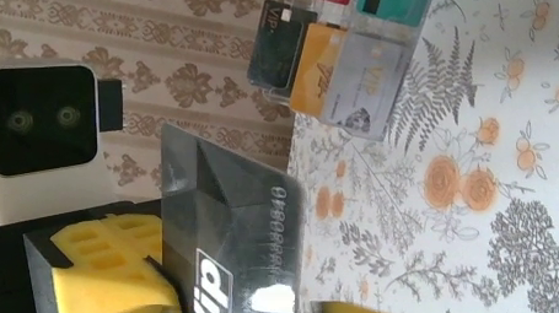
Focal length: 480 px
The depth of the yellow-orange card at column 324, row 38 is 18 in.
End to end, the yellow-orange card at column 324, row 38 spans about 3 in.
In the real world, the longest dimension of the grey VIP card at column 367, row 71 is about 4 in.
